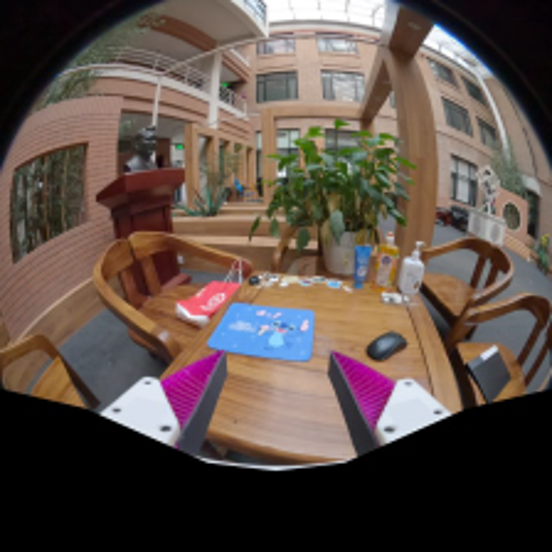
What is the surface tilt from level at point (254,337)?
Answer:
1 degree.
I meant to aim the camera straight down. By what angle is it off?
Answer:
64 degrees.
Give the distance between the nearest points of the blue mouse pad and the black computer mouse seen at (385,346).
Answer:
5 inches.
